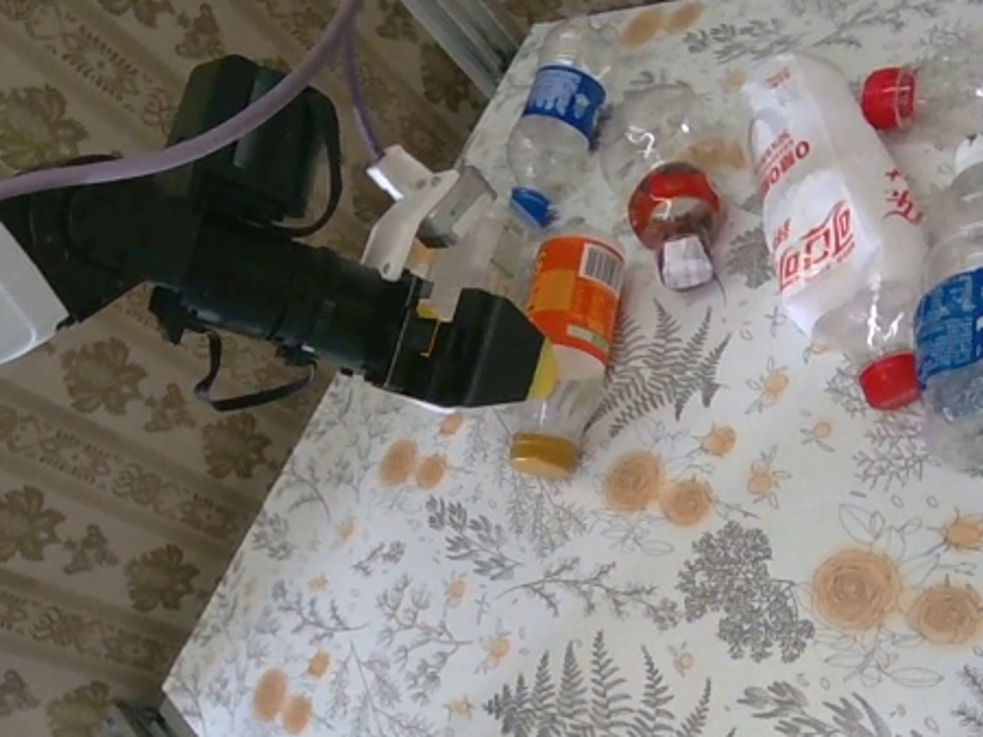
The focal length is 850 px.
(1) Hey, how wide's the orange label at (576, 293)?
Solution: around 5.7 cm
(2) how far away is the orange label at (576, 293) from the camera in this shot
Solution: around 53.0 cm
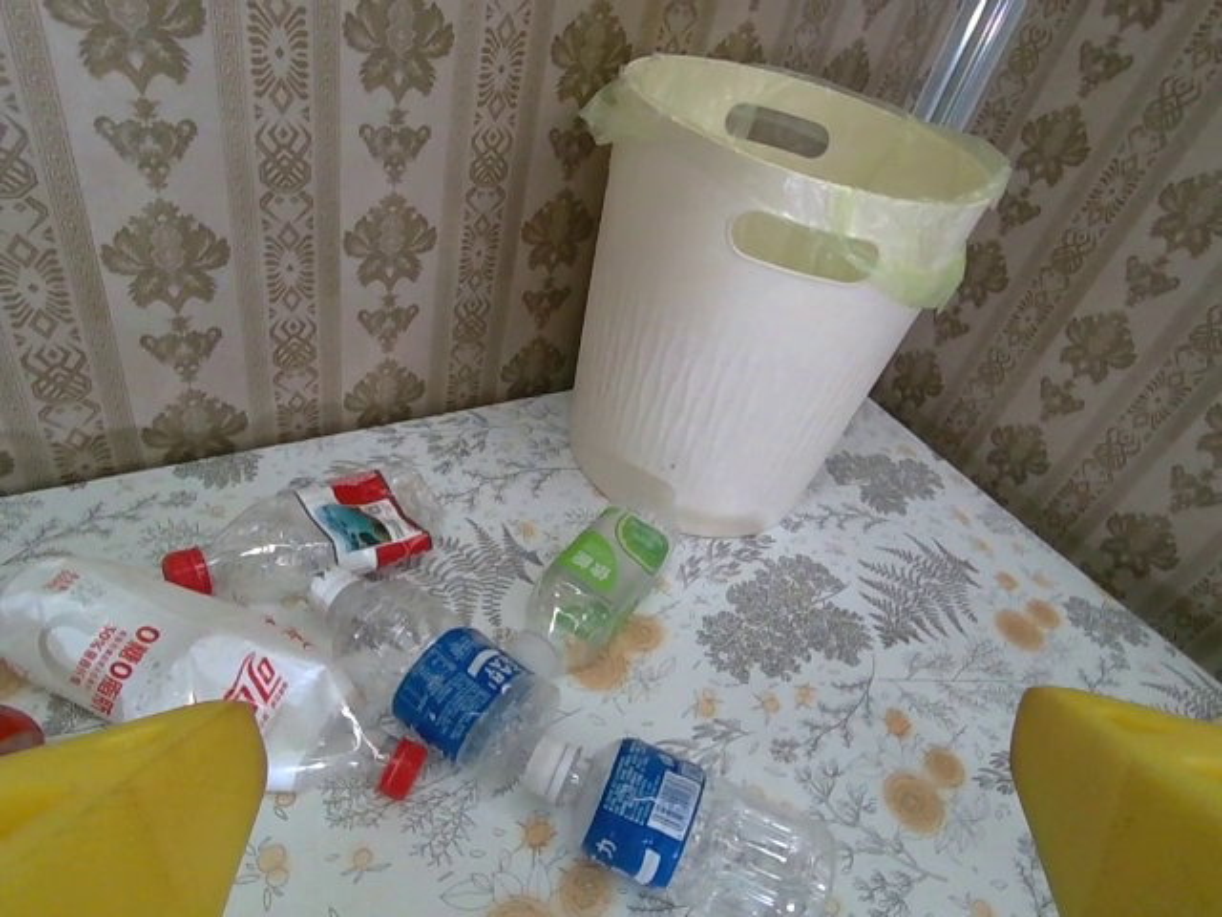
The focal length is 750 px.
(3) Hey, how wide's the white-capped bottle at (464, 696)?
Solution: around 5.9 cm
(4) how far away is the blue label at (638, 831) from the camera in this shot
Solution: around 35.9 cm
